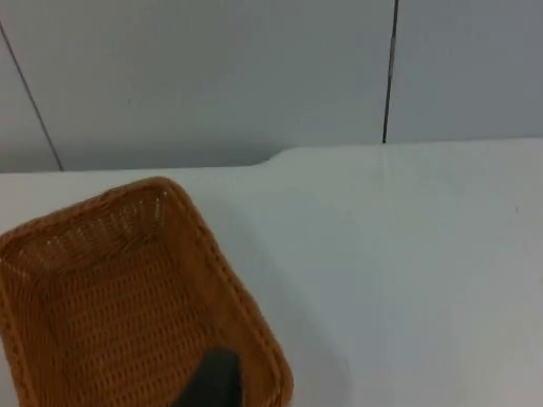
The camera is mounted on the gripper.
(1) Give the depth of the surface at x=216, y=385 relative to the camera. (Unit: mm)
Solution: 97
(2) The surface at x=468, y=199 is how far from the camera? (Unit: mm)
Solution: 704
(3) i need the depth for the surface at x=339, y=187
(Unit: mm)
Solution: 729
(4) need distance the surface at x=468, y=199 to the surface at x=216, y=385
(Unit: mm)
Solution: 647
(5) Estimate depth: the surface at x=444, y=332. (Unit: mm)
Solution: 591
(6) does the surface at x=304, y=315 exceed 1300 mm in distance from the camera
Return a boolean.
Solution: False
